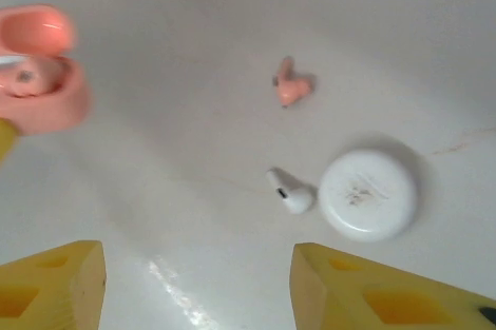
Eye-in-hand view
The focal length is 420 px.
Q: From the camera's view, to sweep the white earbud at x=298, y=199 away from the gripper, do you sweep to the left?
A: No.
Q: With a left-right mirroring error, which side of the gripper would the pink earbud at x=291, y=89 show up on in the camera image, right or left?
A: Left.
